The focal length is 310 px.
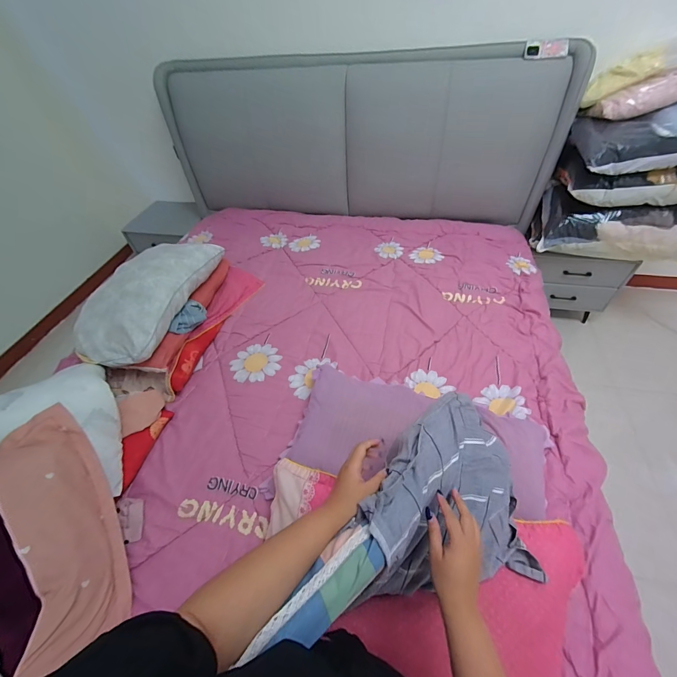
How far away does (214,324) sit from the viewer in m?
1.202

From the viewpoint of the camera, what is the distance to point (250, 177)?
173.2 cm

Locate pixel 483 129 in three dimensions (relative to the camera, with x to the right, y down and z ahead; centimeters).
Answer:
(62.4, -90.4, 135.6)

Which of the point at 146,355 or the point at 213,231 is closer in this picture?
the point at 146,355

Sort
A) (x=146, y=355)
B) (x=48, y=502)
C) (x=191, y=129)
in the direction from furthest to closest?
(x=191, y=129), (x=146, y=355), (x=48, y=502)

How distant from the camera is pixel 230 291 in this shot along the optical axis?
4.247ft

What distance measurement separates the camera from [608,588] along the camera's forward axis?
653 mm

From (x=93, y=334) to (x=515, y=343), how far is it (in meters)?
1.406

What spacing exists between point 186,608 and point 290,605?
116 millimetres

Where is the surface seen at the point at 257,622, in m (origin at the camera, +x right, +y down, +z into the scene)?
(-0.094, 0.330, 0.364)

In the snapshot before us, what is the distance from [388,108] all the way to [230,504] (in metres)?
1.628

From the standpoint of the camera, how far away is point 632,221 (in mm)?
1263

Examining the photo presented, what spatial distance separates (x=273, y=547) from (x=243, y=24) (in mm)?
2233

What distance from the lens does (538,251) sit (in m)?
1.403

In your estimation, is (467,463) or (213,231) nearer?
(467,463)

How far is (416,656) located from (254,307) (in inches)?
44.14

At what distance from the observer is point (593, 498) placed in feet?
2.499

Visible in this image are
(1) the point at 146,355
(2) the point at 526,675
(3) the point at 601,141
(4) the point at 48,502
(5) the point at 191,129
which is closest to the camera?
(2) the point at 526,675

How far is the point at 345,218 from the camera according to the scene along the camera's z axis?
169.9cm

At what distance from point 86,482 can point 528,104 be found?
6.414 ft

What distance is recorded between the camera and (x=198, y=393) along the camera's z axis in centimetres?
106.0

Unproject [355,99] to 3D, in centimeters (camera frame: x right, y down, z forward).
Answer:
(7.4, -105.5, 138.4)

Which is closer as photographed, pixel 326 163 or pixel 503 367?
pixel 503 367
